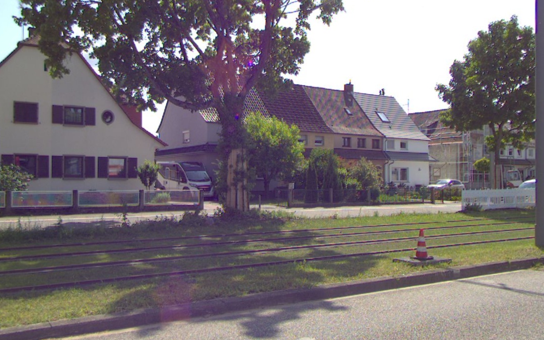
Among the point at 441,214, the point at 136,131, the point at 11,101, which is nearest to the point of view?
the point at 441,214

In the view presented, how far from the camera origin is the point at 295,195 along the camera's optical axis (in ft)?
119

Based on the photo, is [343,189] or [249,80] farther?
[343,189]

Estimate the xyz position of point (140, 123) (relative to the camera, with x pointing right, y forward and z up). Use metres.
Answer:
(-8.07, 29.57, 2.71)

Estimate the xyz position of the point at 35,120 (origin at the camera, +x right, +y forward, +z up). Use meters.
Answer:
(-13.06, 26.12, 2.62)

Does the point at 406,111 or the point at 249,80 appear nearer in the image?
the point at 249,80

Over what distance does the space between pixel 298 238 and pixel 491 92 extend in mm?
18966

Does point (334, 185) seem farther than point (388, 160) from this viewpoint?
No

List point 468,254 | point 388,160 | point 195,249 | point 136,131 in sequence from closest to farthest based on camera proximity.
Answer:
point 468,254 → point 195,249 → point 136,131 → point 388,160

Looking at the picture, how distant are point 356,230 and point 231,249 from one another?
525 cm

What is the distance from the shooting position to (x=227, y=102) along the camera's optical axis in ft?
59.0

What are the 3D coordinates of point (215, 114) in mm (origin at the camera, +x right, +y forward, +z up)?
(-2151, 18307, 1977)

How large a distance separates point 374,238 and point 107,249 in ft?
21.3

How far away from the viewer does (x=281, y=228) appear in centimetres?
1478

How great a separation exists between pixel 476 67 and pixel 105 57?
810 inches

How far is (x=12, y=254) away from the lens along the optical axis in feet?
30.0

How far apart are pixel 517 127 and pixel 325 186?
35.8 feet

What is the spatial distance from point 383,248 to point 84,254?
6148mm

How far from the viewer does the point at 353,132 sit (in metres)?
46.7

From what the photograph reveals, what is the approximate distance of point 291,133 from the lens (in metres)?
36.6

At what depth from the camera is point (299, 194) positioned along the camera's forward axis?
36.5 metres

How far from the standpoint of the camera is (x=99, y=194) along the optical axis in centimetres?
2701

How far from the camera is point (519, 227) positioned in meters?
16.1
